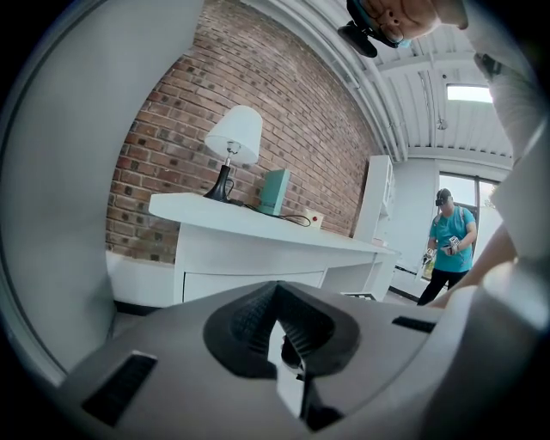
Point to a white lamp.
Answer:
(234,142)

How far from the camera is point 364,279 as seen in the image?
0.598m

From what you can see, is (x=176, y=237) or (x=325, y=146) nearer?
(x=176, y=237)

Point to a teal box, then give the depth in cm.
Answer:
(276, 191), 63.5 cm

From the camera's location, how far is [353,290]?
632 mm

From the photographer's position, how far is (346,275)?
0.685 meters

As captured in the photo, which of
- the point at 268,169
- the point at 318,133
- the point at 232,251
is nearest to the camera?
the point at 232,251

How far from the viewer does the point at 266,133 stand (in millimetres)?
684

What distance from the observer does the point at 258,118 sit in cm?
39.9

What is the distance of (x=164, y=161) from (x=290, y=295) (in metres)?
0.693

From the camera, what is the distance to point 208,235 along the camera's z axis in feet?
0.463

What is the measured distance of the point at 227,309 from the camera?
0.198 feet

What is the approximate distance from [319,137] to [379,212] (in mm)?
1063

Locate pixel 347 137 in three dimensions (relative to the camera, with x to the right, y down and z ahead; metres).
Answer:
(0.755, -0.857, 1.132)

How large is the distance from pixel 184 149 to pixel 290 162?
0.621m

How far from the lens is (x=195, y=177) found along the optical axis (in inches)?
21.24

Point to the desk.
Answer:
(257,228)

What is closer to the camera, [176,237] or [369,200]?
[176,237]

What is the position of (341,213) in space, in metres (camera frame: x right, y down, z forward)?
(0.701, -0.063, 1.295)

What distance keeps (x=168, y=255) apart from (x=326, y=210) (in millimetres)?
1184
